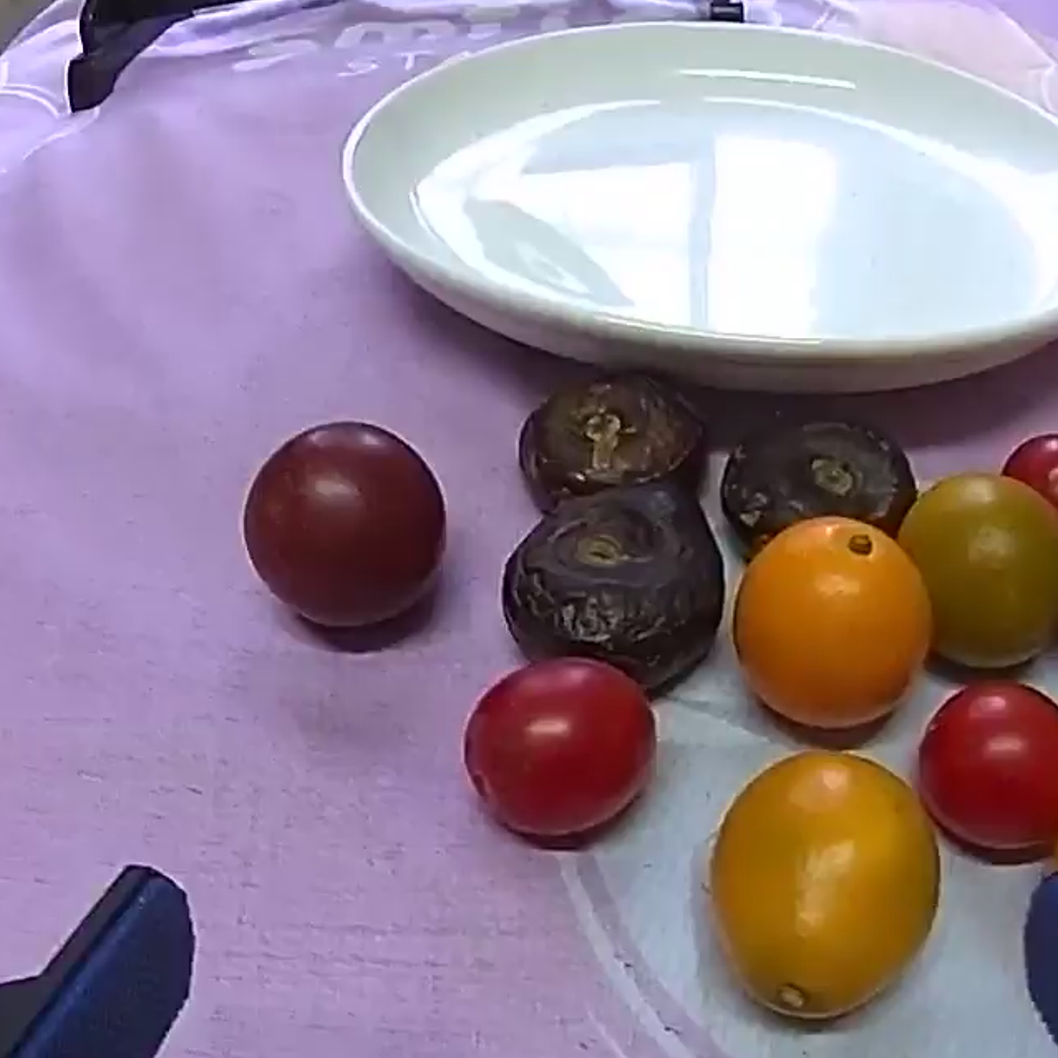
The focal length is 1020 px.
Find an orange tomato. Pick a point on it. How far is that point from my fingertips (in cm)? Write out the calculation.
Where the fingertips would meet: at (603, 861), depth ≈ 13.1 cm
Orange tomato: at (836, 614), depth ≈ 17.1 cm
Ahead = object depth - fingertip depth = 17.1 - 13.1 = 4.0 cm
Right of the fingertips ≈ 4.0 cm
Down from the fingertips ≈ -3.2 cm
Distance = sqrt(ahead^2 + right^2 + down^2) = sqrt(4.0^2 + 4.0^2 + (-3.2)^2) = 6.5 cm
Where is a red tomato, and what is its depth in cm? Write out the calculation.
Location: (559, 742)
Edges: (476, 790), (649, 703)
Size in pixels = sqrt((649 - 476)^2 + (790 - 703)^2) = 194 px
True size ≈ 3.2 cm
Distance = focal length * true size / size in pixels = 1020 * 3.2 / 194 = 16.8 cm
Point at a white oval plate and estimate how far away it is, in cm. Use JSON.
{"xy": [707, 203], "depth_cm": 32.2}
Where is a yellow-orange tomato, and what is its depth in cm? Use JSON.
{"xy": [828, 861], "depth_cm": 13.9}
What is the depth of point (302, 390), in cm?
26.3
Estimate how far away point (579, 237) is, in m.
0.307
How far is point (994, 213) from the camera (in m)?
0.319
